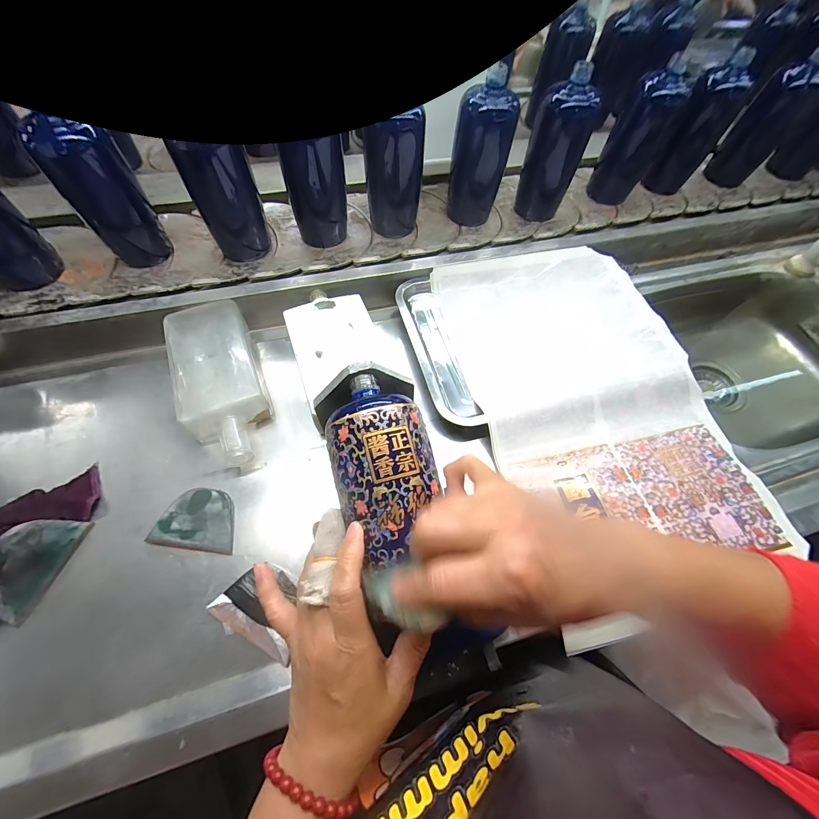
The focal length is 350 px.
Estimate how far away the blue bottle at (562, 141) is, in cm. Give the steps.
Edges: (590, 63), (523, 219)
True span: about 26.7 cm
Span in the image = sqrt((590 - 523)^2 + (219 - 63)^2) = 170 px
Depth = focal length * true span / span in the image = 350 * 26.7 / 170 = 55.0 cm
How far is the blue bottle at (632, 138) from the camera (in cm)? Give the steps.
Edges: (681, 52), (600, 204)
True span: about 29.0 cm
Span in the image = sqrt((681 - 600)^2 + (204 - 52)^2) = 172 px
Depth = focal length * true span / span in the image = 350 * 29.0 / 172 = 59.0 cm
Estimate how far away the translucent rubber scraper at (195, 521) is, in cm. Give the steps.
Edges: (145, 538), (233, 538)
True span: about 9.1 cm
Span in the image = 233 - 145 = 88 px
Depth = focal length * true span / span in the image = 350 * 9.1 / 88 = 36.2 cm
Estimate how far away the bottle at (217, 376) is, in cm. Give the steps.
Edges: (193, 307), (243, 474)
True span: about 21.1 cm
Span in the image = sqrt((243 - 193)^2 + (474 - 307)^2) = 174 px
Depth = focal length * true span / span in the image = 350 * 21.1 / 174 = 42.4 cm
